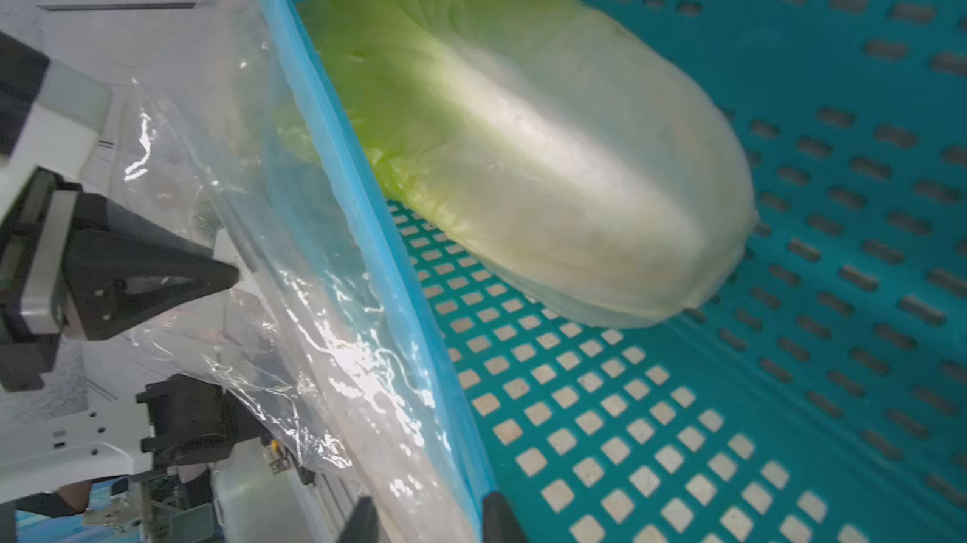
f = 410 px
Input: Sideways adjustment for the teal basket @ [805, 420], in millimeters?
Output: right 121
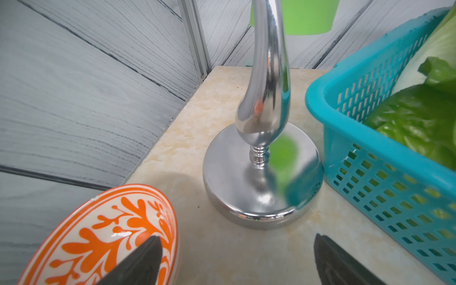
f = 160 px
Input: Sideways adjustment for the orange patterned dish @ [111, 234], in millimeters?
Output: left 116
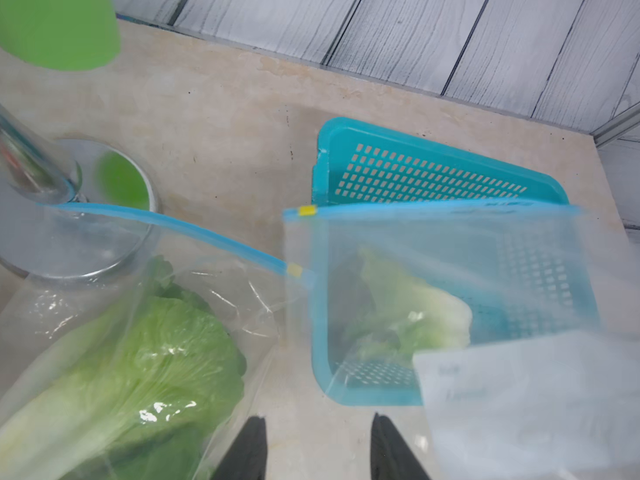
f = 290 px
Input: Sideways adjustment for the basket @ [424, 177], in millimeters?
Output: right 139
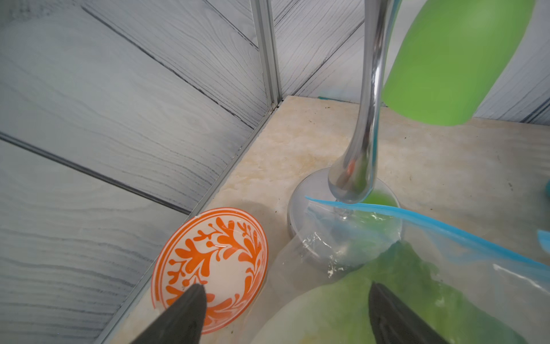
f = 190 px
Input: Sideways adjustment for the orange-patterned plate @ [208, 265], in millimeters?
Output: left 84
